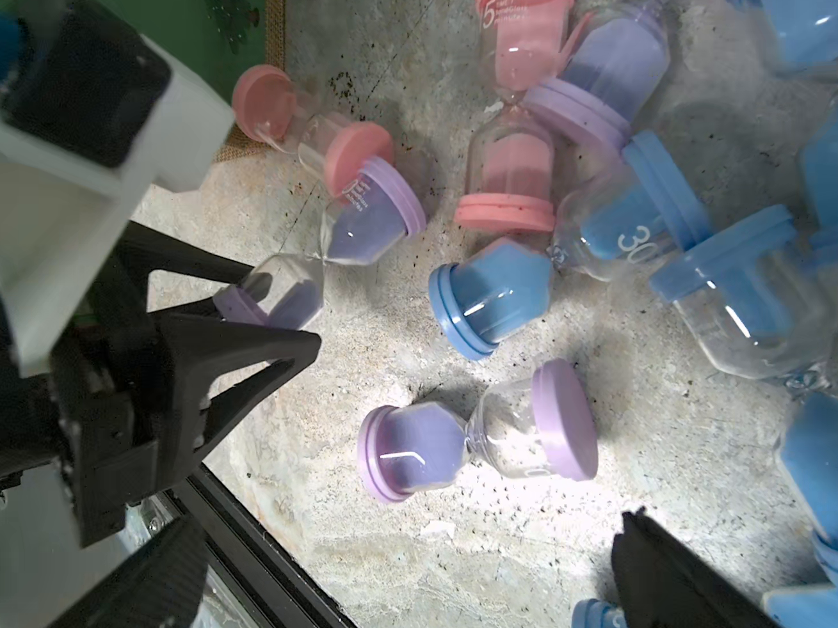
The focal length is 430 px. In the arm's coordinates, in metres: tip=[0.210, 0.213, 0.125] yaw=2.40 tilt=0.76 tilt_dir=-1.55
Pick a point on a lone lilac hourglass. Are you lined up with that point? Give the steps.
Lone lilac hourglass: pixel (478, 435)
Where the gripper would land if lowered vertically: (524, 448)
Offset right in the picture ≈ -0.020 m
Offset up in the picture ≈ 0.002 m
Picture right, in the arm's axes = (cos(yaw), sin(yaw)) = (cos(2.40), sin(2.40)) = (-0.737, 0.675)
Picture up, in the arm's axes = (-sin(yaw), cos(yaw)) = (-0.675, -0.737)
Move = offset right × picture right + offset up × picture up = -0.020 × (-0.737, 0.675) + 0.002 × (-0.675, -0.737) = (0.013, -0.015) m
New position = tip + move = (0.210, 0.213) + (0.013, -0.015) = (0.223, 0.198) m
Distance to move = √(0.013² + (-0.015)²) = 0.01985 m
Lined up (within 0.02 m)? 0.01985 < 0.02, so yes
